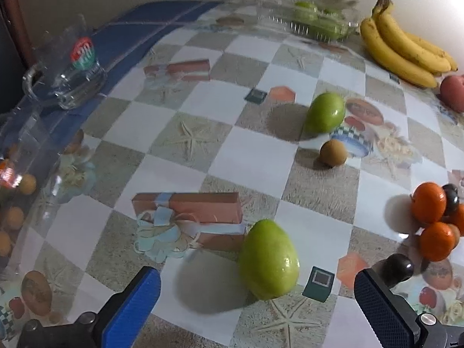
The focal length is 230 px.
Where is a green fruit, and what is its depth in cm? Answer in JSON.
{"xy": [269, 265], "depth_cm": 13.5}
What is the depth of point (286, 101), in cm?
24.2
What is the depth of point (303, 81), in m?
0.260
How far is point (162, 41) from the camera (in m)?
0.279
